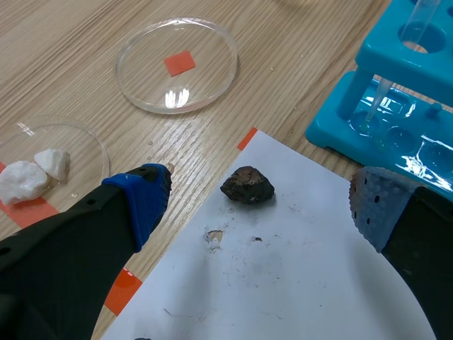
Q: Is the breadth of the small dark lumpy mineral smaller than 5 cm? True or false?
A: True
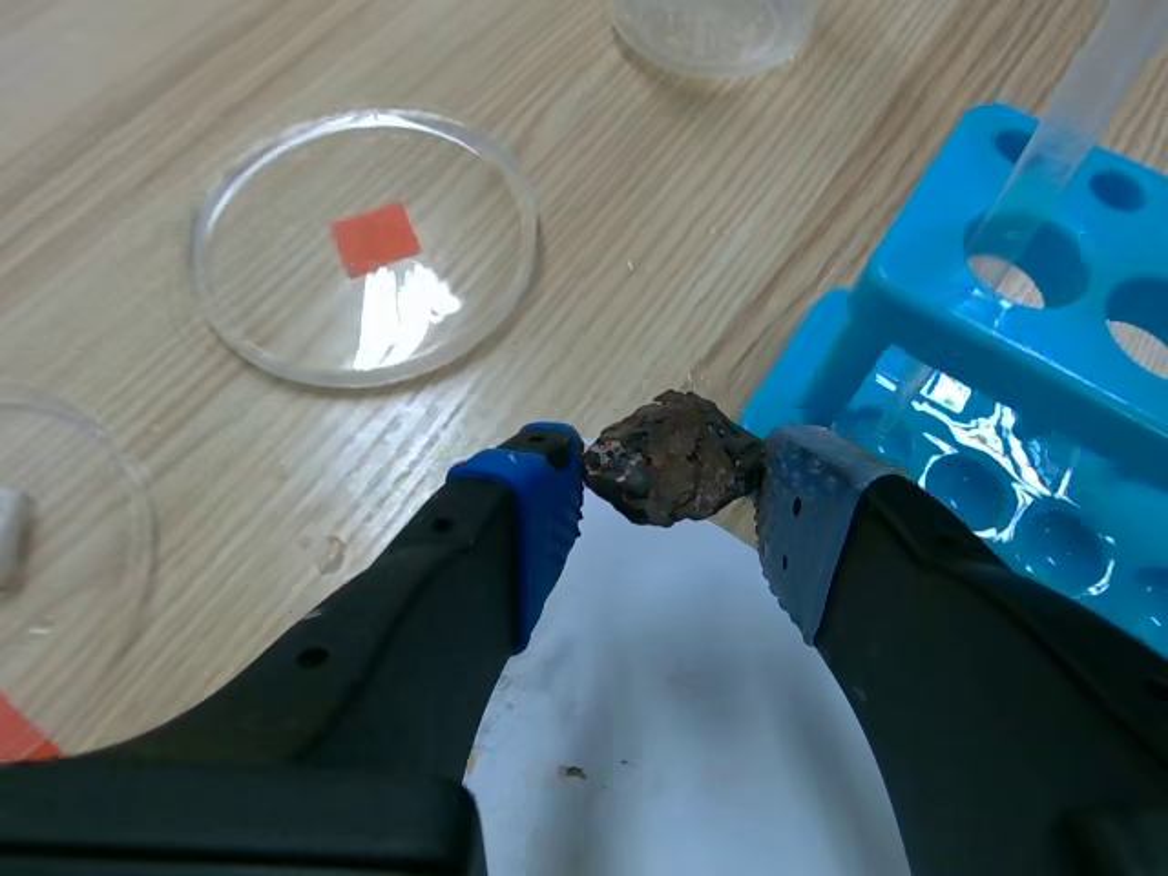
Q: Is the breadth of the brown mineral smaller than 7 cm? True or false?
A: True
